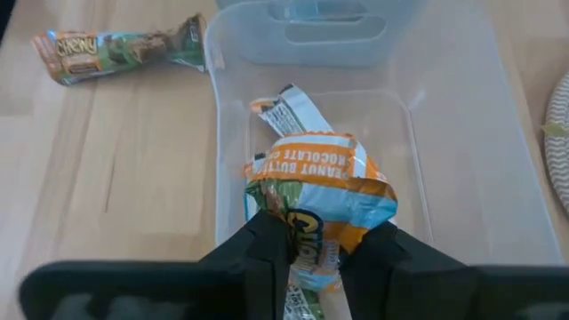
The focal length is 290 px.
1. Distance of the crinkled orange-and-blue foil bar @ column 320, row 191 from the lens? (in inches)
2.9
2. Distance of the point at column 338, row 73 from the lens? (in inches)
8.6
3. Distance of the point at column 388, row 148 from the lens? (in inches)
7.9
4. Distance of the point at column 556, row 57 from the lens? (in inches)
8.6
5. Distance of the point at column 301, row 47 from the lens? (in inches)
8.0
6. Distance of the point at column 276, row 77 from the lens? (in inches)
8.7
